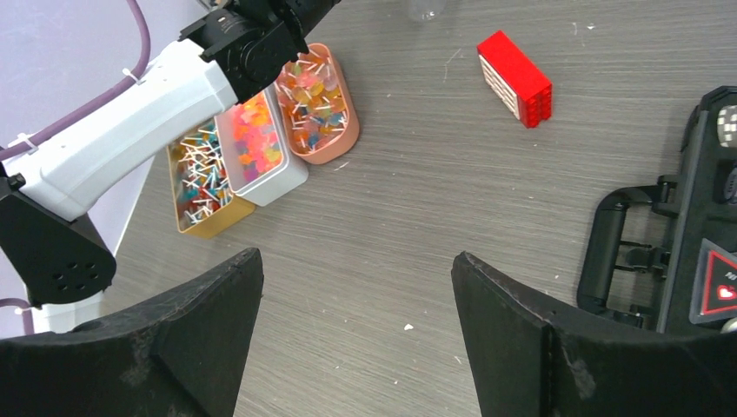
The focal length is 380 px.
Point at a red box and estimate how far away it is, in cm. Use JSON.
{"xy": [521, 84], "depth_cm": 39.8}
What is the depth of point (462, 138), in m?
0.478
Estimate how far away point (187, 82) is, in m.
0.314
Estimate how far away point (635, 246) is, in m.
0.351
